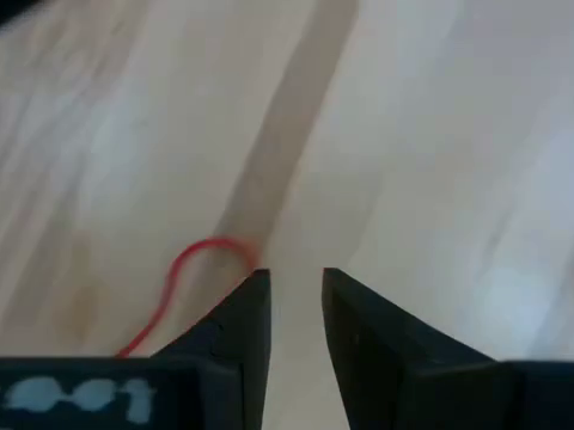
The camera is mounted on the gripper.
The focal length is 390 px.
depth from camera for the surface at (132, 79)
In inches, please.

4.4 inches

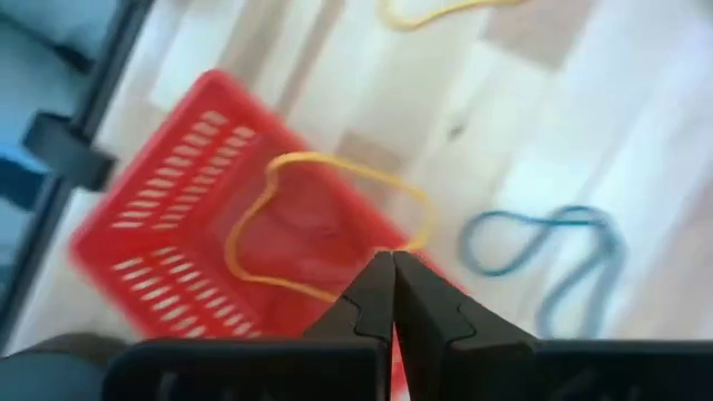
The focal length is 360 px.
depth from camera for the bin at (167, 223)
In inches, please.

8.1 inches

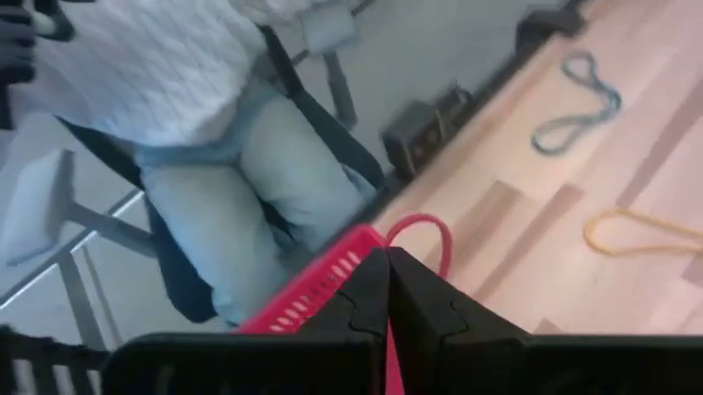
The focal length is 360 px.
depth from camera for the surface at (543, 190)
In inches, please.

11.0 inches

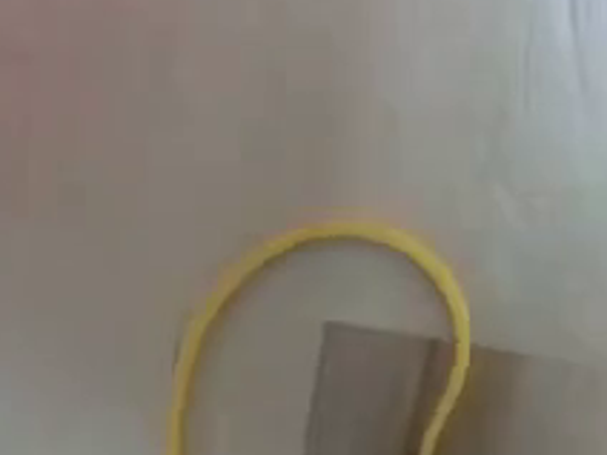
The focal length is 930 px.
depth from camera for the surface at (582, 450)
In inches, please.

4.3 inches

